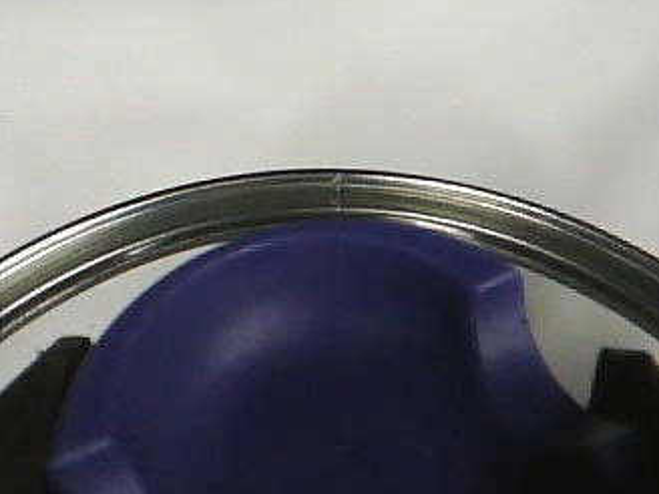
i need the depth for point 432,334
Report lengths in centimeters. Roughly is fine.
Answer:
Approximately 10 centimeters.
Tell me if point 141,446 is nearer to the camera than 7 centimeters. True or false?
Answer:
False.
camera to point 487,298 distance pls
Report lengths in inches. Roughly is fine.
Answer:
Approximately 4 inches.
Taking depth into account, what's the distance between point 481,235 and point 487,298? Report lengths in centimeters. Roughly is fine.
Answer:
Approximately 7 centimeters.
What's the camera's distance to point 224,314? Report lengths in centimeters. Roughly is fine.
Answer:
Approximately 11 centimeters.
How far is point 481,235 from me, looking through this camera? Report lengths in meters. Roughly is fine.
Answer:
Approximately 0.17 meters.
